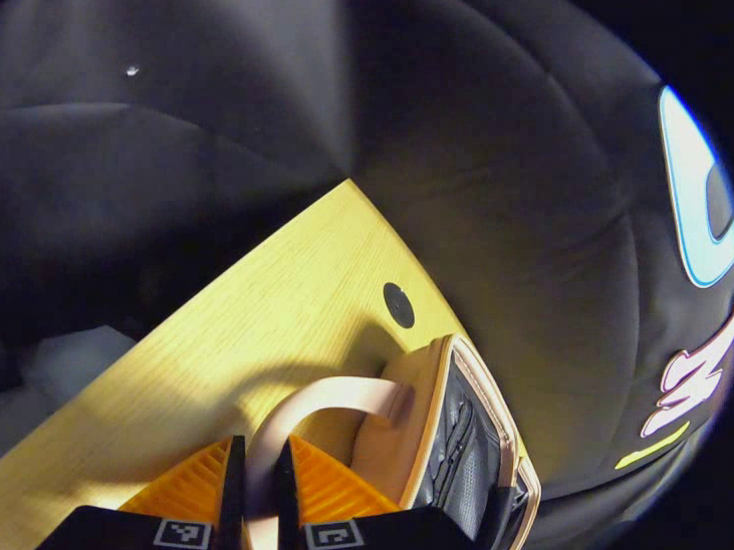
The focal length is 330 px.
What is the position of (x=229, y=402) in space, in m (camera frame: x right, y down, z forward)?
(-0.067, 0.075, 0.141)

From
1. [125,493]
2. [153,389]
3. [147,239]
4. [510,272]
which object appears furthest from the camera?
[510,272]

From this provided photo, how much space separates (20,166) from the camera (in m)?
0.151

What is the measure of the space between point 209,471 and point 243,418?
2.32 inches

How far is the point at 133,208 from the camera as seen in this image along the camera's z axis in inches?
10.80

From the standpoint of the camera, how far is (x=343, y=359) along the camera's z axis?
0.234 meters

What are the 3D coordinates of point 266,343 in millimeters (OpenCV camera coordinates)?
(-59, 47, 182)

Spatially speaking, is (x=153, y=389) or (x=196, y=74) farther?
(x=196, y=74)

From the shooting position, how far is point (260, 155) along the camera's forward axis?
0.353m

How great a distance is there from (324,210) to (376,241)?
0.083 meters

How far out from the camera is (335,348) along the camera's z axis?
9.19 inches

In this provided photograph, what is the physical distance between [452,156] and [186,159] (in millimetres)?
296

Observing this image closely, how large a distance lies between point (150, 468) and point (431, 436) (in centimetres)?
13.6

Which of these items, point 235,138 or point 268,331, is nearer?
point 268,331

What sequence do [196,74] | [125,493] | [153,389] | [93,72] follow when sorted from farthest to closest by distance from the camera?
[196,74]
[93,72]
[153,389]
[125,493]

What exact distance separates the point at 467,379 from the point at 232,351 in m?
0.204

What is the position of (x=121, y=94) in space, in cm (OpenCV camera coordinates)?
(-21.7, -21.6, 20.2)

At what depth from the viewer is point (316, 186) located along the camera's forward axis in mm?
426

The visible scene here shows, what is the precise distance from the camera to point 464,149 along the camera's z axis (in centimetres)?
31.1

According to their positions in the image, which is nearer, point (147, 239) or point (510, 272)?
point (147, 239)

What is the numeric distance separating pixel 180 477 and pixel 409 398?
0.446 feet

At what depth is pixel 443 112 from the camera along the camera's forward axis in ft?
0.946

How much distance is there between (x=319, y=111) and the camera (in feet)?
1.035
